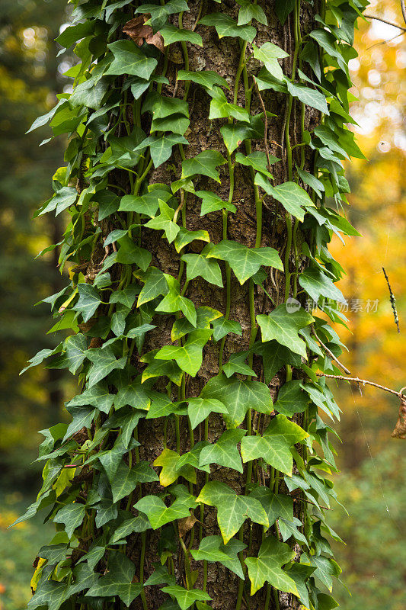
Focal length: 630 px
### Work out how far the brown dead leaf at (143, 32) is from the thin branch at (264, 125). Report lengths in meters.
0.126 meters.

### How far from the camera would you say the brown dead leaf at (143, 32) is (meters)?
0.519 meters.

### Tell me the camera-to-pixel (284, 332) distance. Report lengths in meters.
0.508 meters.

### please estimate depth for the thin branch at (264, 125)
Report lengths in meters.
0.516 meters.

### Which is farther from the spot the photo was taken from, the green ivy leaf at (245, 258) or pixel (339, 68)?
Pixel (339, 68).

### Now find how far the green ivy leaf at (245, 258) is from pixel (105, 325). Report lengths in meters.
0.139 meters.

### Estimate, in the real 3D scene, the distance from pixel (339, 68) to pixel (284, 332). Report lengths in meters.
0.256 meters.

